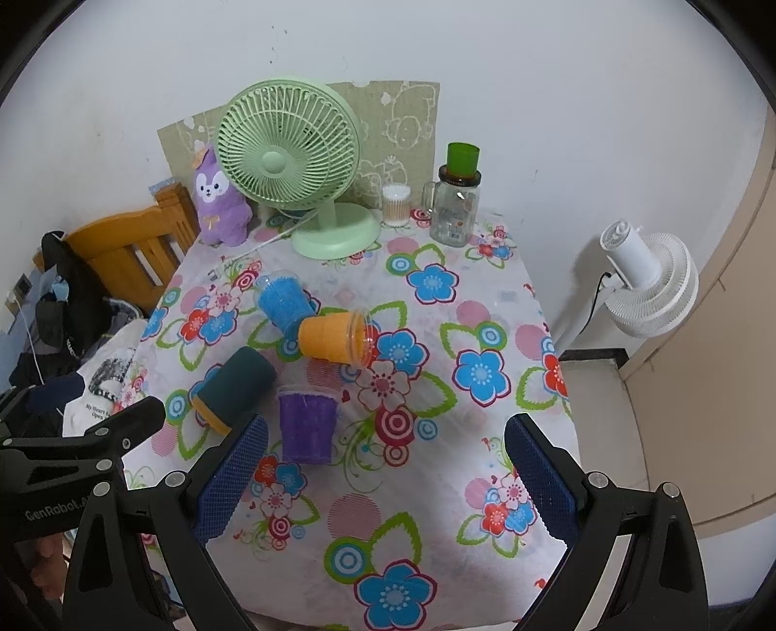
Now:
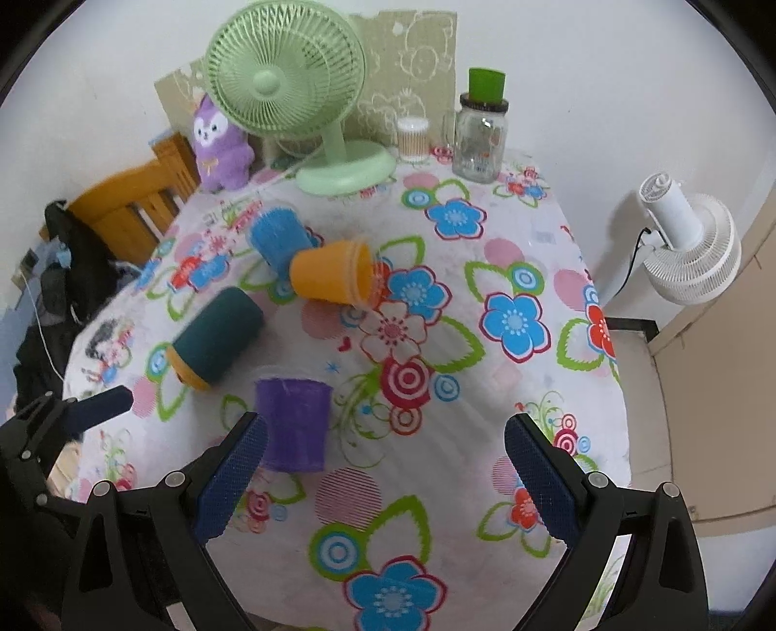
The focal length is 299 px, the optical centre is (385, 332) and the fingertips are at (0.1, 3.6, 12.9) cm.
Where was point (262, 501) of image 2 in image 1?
[282, 523]
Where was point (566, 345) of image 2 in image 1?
[524, 390]
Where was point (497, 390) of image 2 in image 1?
[467, 429]
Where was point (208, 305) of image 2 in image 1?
[226, 362]
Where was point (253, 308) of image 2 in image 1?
[267, 365]
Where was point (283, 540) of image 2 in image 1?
[302, 554]
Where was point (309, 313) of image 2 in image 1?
[313, 369]
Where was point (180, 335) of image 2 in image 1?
[202, 387]
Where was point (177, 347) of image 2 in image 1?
[203, 398]
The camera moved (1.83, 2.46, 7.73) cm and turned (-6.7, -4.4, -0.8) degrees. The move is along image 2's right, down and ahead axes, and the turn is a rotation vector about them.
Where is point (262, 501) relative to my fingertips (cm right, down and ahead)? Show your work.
Match in image 1: (282, 523)
Lens distortion: large, but it mostly cancels out here
Without the rotation = (282, 523) rotated by (6.7, 4.4, 0.8) degrees = (310, 472)
Parallax in x = 310 − 262 = 48 px
Pixels from centre = 310 − 385 = -75 px
Depth = (focal length × move right − pixels from centre × move ahead) ÷ parallax = (299 × 1.83 − (-75) × 7.73) ÷ 48 = (547.17 − (-579.75)) ÷ 48 = 1126.92 ÷ 48 = 23.5 cm
Right of the camera ≈ -11.8 cm
Down from the camera ≈ 16.1 cm
Offset = (right, down, depth) − fingertips = (-11.8, 16.1, 23.5) − (0.1, 3.6, 12.9) = (-11.9, 12.5, 10.6) cm
Would the fingertips close on that exact spot? no
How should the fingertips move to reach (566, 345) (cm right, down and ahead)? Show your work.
Match in image 1: (524, 390)
Lens distortion: too large to triangulate
Depth by eye ≈ 28.4 cm
Right of the camera ≈ 19.7 cm
Down from the camera ≈ 1.4 cm
Offset = (right, down, depth) − fingertips = (19.7, 1.4, 28.4) − (0.1, 3.6, 12.9) = (19.6, -2.2, 15.5) cm
Would the fingertips close on that exact spot? no
